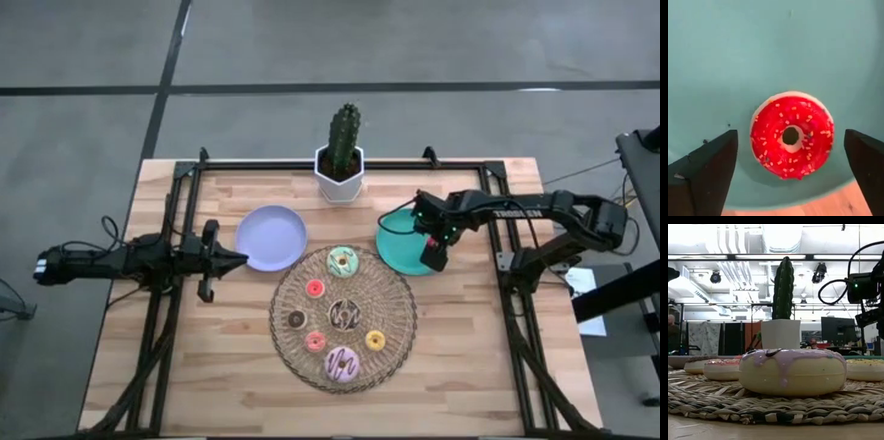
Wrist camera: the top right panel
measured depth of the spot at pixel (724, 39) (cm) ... 11.0
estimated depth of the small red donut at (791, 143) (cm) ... 11.1
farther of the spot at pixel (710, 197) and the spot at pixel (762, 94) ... spot at pixel (762, 94)
